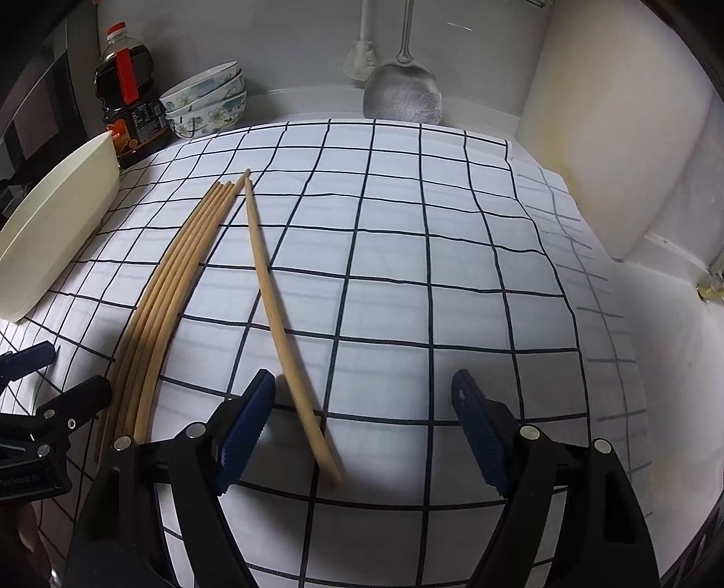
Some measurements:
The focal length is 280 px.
Prompt: which one is more distant point 218,367 or point 283,76
Options: point 218,367 | point 283,76
Response: point 283,76

Prompt: Find the real distance, not the image one, between point 323,229 and point 350,239.
Response: 2.1 centimeters

Prompt: Any idea how far point 218,367 is from point 353,94?
Options: 38.3 centimeters | 24.9 centimeters | 16.2 centimeters | 10.5 centimeters
Response: 38.3 centimeters

Prompt: What's the camera's distance to point 441,461?
Options: 21.6 centimeters | 10.3 centimeters | 94.7 centimeters | 45.3 centimeters
Response: 10.3 centimeters

Prompt: Tell me the distance between point 283,76 and point 486,151.
Options: 30.2 centimeters | 63.5 centimeters | 14.4 centimeters
Response: 30.2 centimeters

